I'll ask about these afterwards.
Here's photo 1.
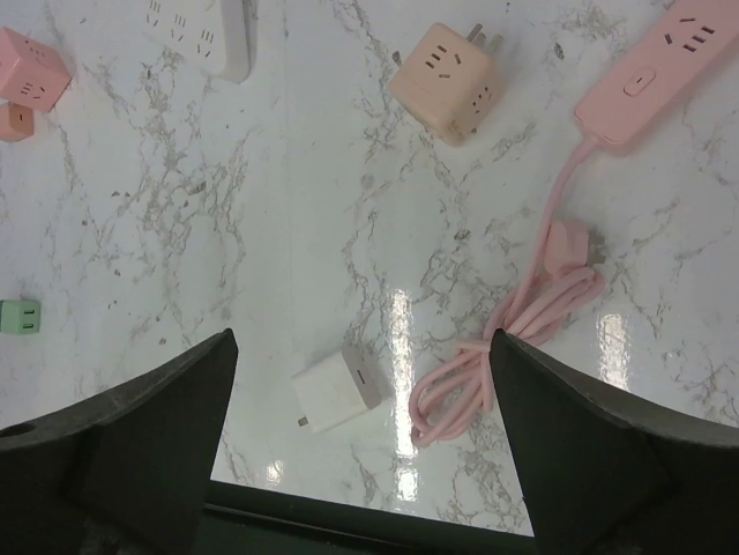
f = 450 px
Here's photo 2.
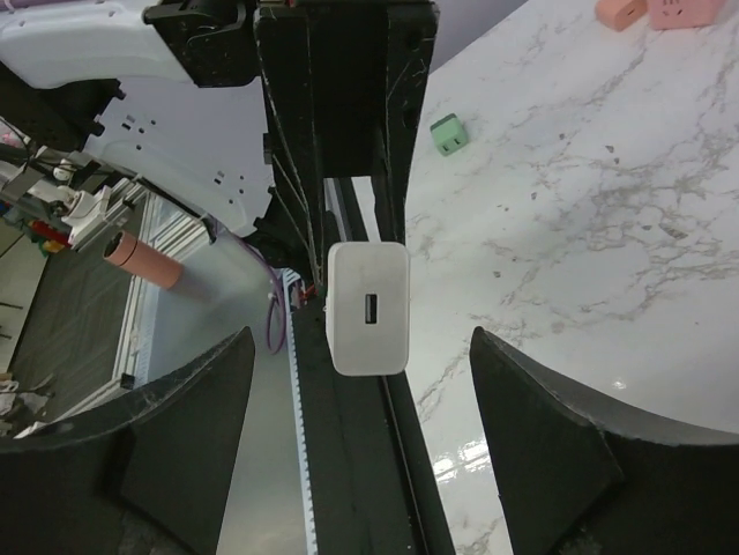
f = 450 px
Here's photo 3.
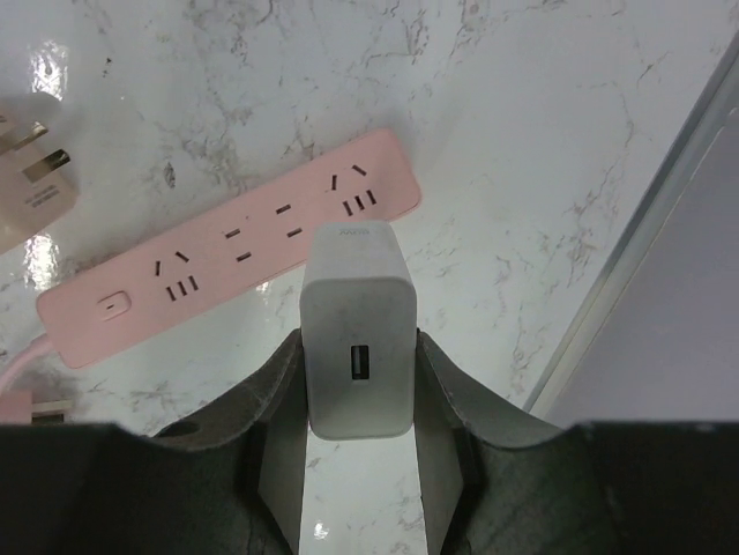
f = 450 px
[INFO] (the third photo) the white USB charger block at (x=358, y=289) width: 0.032 metres
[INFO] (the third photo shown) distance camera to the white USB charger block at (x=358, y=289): 0.121 metres
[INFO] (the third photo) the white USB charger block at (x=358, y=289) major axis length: 0.071 metres
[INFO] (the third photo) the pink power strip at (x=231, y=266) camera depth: 0.232 metres
